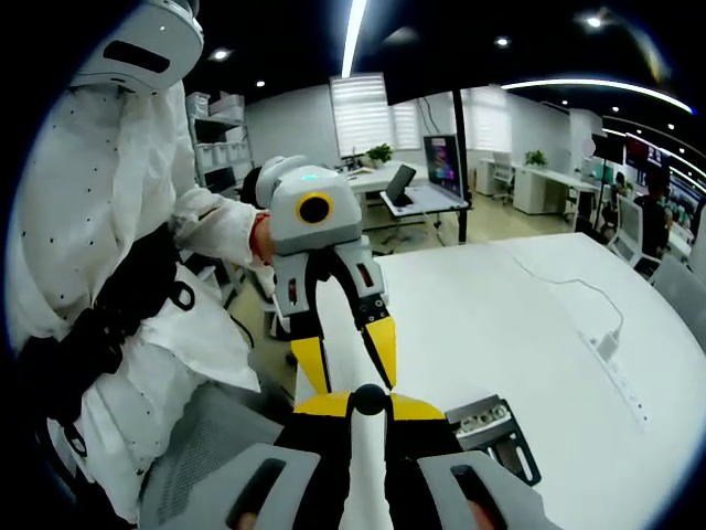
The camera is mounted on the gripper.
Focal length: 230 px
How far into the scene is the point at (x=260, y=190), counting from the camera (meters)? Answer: ~0.169 m
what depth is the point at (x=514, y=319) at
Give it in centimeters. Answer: ~41.0 cm
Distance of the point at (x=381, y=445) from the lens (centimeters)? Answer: ~25.9 cm
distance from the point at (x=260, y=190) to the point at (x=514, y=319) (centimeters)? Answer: ~48.9 cm
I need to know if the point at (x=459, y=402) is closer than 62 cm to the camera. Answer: yes
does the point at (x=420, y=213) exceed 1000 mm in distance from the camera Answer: no
